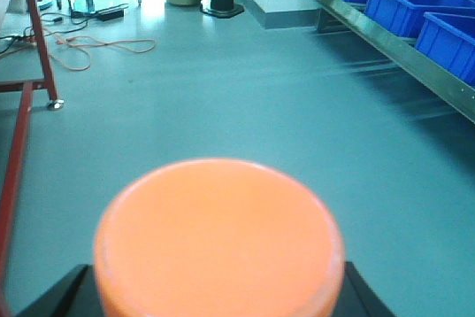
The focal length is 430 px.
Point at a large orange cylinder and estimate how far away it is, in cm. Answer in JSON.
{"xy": [218, 257], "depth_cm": 8.6}
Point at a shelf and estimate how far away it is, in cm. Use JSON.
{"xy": [403, 57], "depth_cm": 193.8}
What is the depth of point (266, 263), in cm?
8.5
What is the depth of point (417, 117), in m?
2.117
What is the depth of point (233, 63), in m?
2.496
